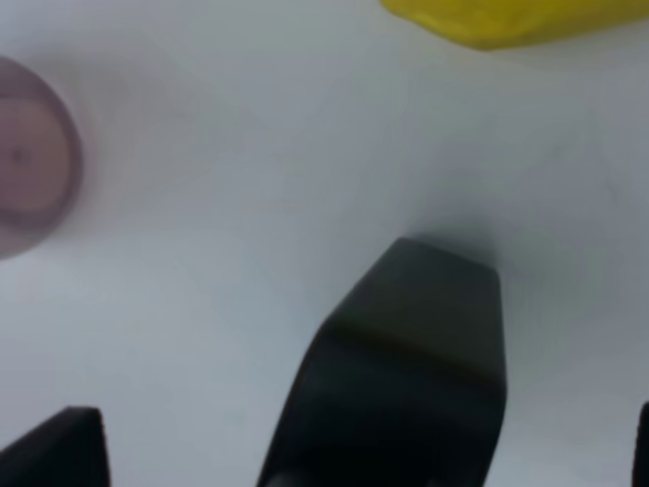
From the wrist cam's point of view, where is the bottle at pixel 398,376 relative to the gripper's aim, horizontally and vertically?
0.3 cm to the right and 1.6 cm up
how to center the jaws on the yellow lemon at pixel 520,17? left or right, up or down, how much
3.0 cm to the right and 6.9 cm up
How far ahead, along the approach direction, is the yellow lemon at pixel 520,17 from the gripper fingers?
Roughly 5.0 cm
